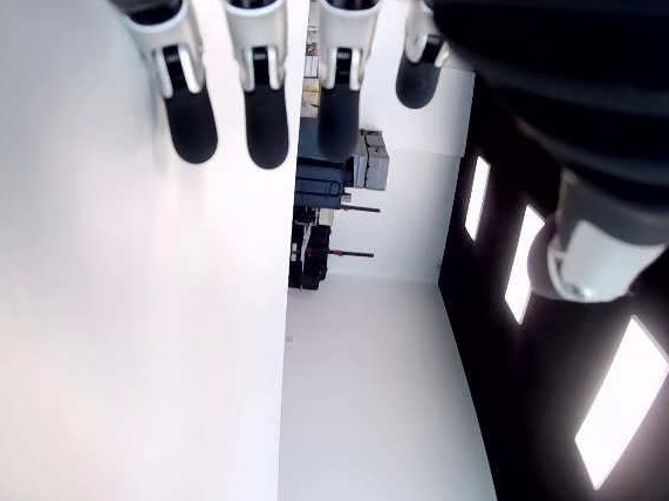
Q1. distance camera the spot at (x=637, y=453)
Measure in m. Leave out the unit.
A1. 1.77

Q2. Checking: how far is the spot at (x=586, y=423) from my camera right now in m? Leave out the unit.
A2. 2.06

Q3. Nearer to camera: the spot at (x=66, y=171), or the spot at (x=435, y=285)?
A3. spot at (x=66, y=171)

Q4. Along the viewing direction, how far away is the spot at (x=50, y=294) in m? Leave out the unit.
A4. 0.07

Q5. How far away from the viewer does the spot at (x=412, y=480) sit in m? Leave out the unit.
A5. 2.60

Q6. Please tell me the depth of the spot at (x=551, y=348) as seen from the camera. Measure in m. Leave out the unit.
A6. 2.67

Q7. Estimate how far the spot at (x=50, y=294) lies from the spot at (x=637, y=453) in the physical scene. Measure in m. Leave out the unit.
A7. 2.45

